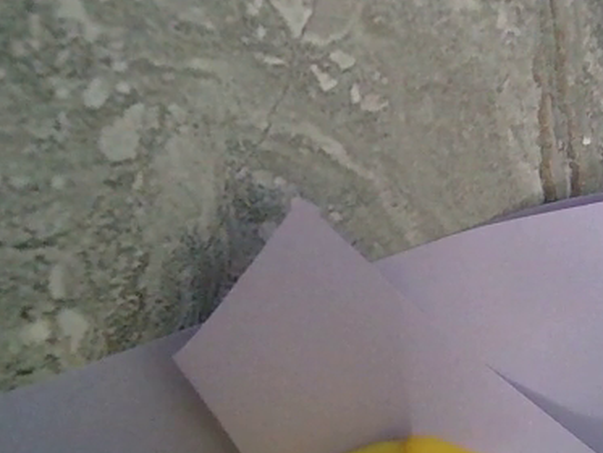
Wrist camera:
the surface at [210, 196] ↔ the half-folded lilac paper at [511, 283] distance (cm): 4.8
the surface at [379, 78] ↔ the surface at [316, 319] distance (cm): 2.8
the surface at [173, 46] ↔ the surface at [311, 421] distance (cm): 4.7
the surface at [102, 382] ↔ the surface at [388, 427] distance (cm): 4.0
